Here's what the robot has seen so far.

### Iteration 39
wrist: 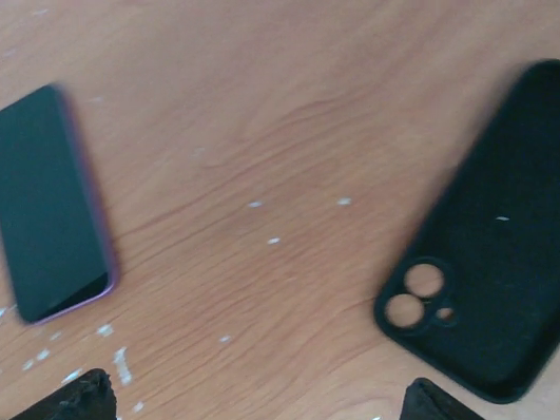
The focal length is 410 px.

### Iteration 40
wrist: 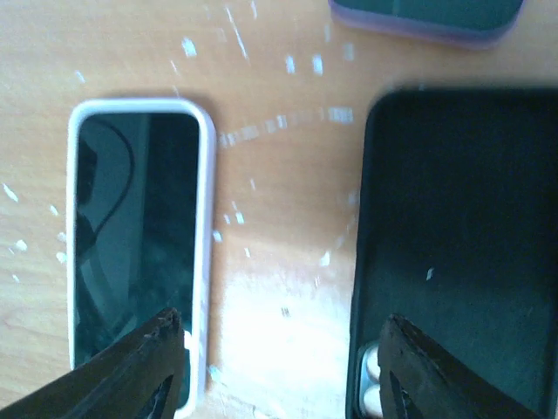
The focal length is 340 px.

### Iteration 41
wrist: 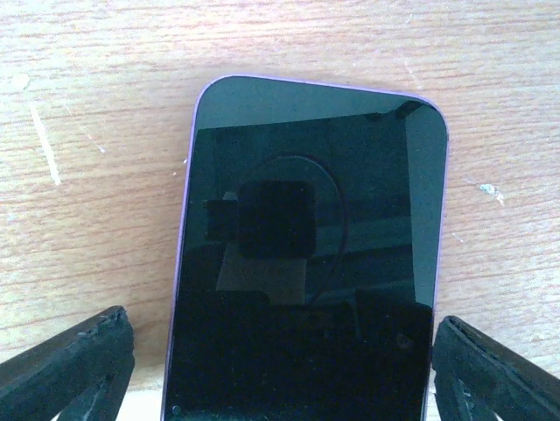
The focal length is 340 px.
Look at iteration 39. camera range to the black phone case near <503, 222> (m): 0.192
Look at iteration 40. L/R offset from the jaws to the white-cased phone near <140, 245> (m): left 0.070
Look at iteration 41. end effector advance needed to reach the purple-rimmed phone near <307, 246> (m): 0.009
